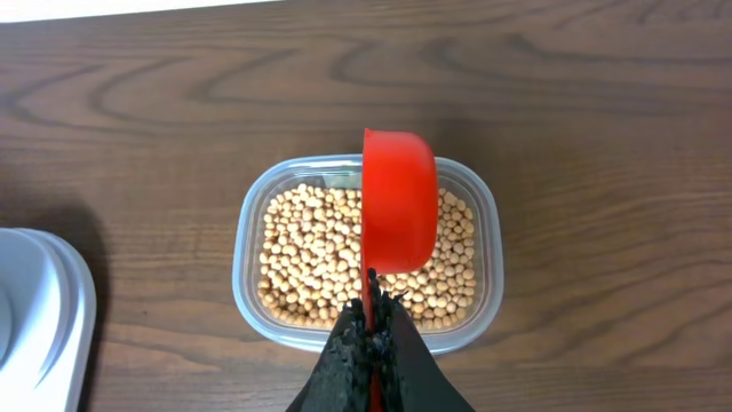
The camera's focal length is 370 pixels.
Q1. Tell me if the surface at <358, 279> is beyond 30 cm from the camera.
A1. No.

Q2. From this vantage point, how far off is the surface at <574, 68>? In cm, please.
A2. 33.0 cm.

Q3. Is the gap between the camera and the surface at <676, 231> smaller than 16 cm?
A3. No.

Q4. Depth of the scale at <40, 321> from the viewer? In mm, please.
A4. 258 mm.

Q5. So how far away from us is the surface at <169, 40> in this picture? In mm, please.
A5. 378 mm.

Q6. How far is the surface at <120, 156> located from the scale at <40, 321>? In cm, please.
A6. 15.0 cm.

